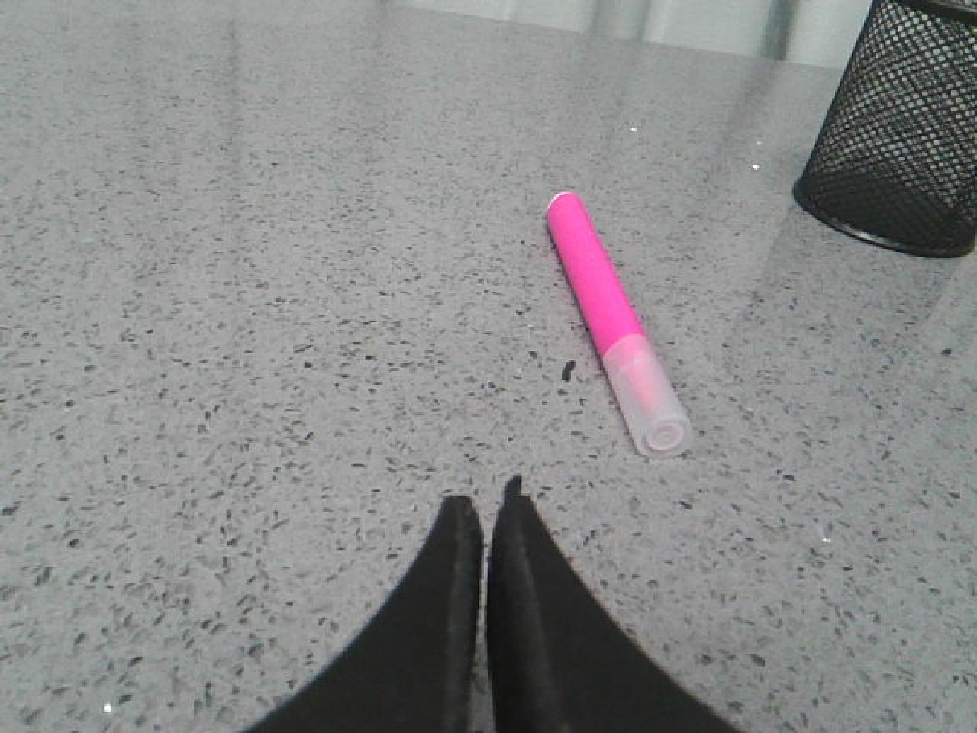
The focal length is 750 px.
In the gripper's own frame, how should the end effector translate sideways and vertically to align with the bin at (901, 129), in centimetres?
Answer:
right: 17.3 cm and up: 4.2 cm
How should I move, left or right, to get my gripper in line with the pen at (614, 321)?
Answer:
right
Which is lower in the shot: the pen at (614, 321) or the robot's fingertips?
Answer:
the robot's fingertips
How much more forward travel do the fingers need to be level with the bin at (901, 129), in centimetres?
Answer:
22.3 cm
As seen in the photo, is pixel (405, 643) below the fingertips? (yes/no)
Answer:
yes
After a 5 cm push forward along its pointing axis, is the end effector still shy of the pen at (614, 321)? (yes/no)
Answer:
yes
